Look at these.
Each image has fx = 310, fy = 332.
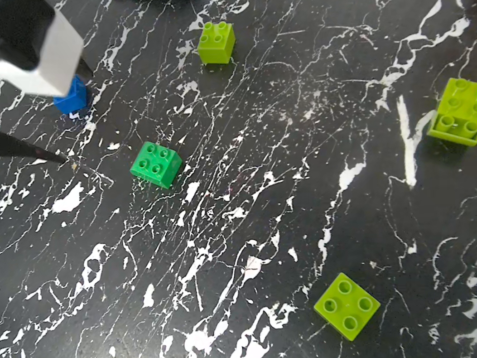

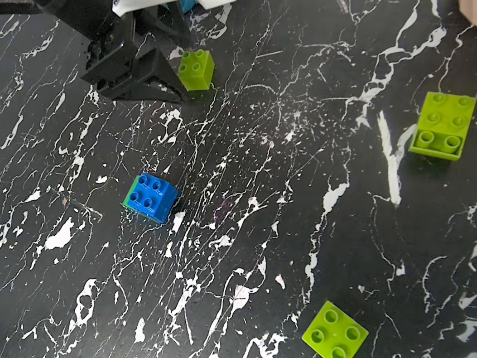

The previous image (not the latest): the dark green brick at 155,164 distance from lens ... 29.5 cm.
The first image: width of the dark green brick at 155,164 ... 4.5 cm.
